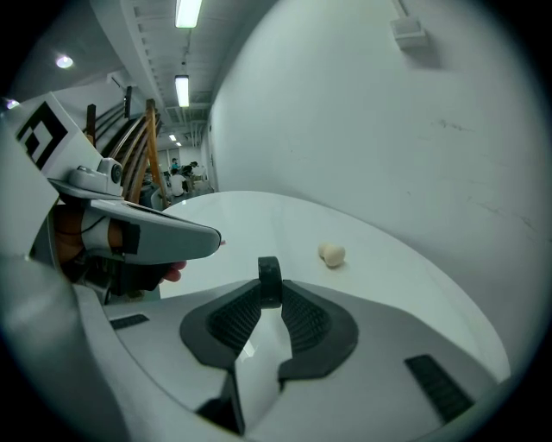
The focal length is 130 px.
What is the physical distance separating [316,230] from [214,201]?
47.3cm

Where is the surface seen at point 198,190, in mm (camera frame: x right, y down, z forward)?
(-2443, -889, 3865)

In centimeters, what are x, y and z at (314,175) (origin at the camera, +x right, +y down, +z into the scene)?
(16.9, -17.6, 52.0)

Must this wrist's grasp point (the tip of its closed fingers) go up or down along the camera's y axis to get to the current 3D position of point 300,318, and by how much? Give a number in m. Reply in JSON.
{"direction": "down", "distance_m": 0.018}

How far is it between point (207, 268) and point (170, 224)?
181 millimetres

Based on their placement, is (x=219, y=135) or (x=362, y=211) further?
(x=219, y=135)

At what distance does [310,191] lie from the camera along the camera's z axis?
1.825 ft

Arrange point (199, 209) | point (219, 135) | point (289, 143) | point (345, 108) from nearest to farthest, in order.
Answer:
point (345, 108)
point (199, 209)
point (289, 143)
point (219, 135)

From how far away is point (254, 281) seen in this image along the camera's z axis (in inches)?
4.04

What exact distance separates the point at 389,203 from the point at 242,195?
60.6cm

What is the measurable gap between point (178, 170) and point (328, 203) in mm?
4599

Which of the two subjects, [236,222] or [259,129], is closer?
[236,222]

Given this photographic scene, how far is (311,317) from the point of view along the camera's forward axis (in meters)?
0.07

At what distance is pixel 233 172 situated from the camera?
1.54 meters

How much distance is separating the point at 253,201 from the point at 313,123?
41.7 cm

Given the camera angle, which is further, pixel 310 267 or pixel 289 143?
pixel 289 143

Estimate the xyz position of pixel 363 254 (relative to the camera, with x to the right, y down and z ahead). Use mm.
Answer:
(193, 79, 245)

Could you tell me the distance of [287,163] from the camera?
650 millimetres

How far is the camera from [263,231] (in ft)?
1.11

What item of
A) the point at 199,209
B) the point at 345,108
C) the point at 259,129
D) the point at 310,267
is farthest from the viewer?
the point at 259,129

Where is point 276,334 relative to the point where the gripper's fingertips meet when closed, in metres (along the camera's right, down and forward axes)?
(0.010, 0.087, 0.019)

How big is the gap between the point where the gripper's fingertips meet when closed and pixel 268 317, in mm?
87

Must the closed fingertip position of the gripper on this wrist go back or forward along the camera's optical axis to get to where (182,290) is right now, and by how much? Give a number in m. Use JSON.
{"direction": "forward", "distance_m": 0.066}

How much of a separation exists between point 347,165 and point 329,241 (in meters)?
0.27

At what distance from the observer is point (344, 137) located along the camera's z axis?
0.36m

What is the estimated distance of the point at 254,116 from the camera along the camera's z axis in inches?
32.48

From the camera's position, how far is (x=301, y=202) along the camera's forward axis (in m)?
0.54
